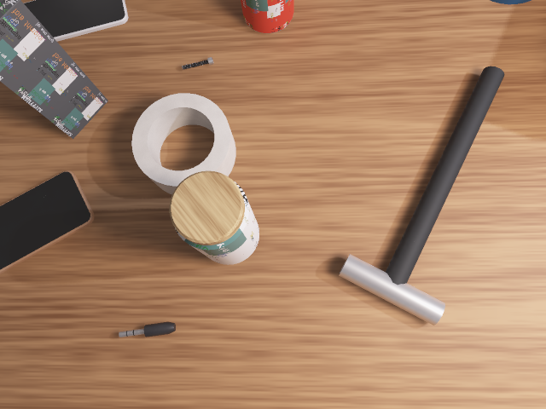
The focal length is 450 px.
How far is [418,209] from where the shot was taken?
498 mm

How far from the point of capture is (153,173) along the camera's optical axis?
1.620ft

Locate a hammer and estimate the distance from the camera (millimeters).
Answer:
[427, 214], 490 millimeters

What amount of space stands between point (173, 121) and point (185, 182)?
0.573ft

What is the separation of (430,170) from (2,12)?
0.457 m

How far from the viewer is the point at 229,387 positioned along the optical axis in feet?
1.580

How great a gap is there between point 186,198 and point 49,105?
0.226 m

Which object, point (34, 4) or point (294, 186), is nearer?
point (294, 186)

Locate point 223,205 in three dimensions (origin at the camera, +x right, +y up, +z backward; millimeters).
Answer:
(-42, -1, -383)

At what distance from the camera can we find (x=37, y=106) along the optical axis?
47.9cm

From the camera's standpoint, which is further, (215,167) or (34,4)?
(34,4)

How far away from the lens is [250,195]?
532mm

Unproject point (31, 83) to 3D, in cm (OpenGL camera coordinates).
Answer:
(-24.4, 12.3, -45.4)

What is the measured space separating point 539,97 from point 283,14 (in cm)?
32.3

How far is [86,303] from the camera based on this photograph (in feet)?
1.676

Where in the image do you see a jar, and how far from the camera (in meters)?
(214, 217), 0.381 meters

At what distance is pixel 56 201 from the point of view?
534 millimetres

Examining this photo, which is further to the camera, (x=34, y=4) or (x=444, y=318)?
(x=34, y=4)

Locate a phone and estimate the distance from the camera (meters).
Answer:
[78, 15], 0.595 meters

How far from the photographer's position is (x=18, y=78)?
43.7 cm
